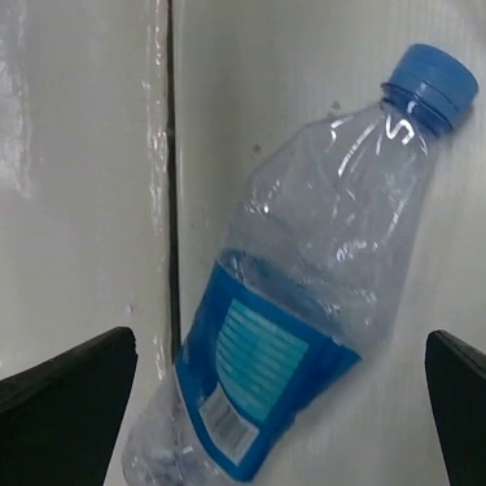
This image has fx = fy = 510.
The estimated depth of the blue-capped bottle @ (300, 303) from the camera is 19.7 cm.
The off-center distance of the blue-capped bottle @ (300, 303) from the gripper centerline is 0.6 cm to the right.
